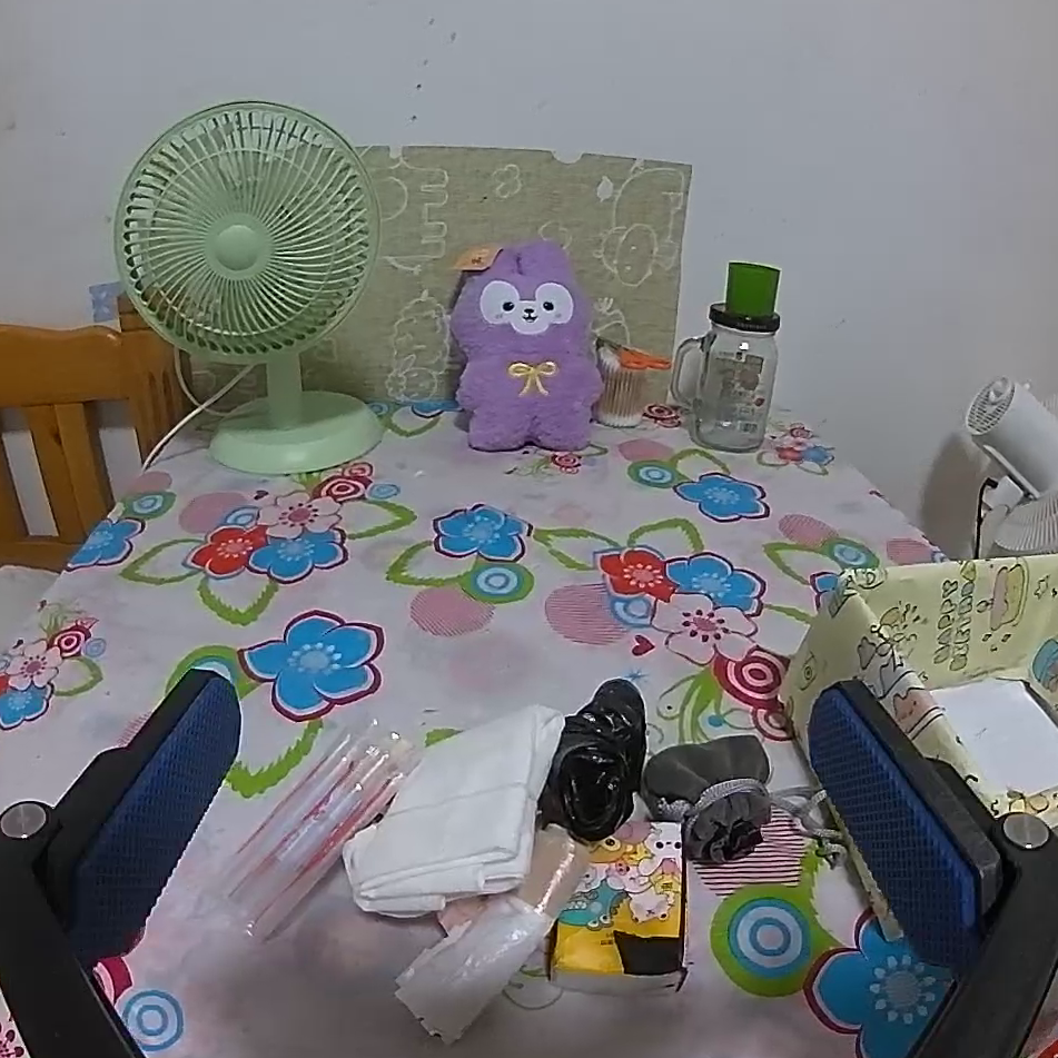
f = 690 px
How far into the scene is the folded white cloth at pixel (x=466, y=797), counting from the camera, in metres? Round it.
0.22 m
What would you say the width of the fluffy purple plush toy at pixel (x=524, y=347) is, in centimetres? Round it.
14 cm
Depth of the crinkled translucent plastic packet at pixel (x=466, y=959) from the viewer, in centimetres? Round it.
20 cm
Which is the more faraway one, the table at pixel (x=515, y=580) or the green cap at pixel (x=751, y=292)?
the green cap
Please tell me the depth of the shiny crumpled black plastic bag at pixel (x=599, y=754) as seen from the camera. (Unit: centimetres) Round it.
24 cm
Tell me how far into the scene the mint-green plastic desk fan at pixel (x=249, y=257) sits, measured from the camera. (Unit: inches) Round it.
18 in
